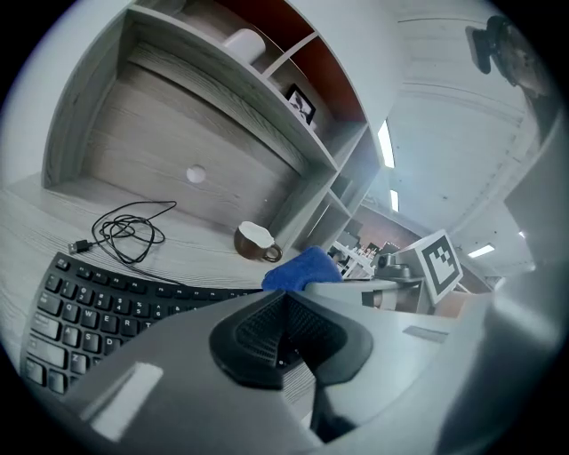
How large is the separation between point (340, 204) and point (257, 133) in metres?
0.365

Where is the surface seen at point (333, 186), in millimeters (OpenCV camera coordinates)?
(224, -177, 565)

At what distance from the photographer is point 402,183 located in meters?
2.665

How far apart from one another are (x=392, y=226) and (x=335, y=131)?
211.27 inches

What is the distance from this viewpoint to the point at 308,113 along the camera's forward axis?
1.136ft

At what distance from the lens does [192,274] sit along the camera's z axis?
0.183 meters

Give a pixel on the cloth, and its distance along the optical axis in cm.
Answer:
(302, 268), 16.4 cm

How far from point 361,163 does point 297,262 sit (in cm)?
65.0

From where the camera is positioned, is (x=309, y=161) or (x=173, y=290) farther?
(x=309, y=161)

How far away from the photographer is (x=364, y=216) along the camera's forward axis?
4977mm

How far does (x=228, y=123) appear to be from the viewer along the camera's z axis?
0.279 metres

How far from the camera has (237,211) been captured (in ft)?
1.389

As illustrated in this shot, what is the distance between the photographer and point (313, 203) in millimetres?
405

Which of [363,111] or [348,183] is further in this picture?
[348,183]

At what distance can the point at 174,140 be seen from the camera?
0.767 ft

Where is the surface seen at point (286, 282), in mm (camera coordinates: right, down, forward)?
(4, 68, 155)

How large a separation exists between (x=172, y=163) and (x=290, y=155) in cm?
33.6

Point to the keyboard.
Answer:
(89, 302)

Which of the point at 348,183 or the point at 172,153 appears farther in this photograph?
the point at 348,183
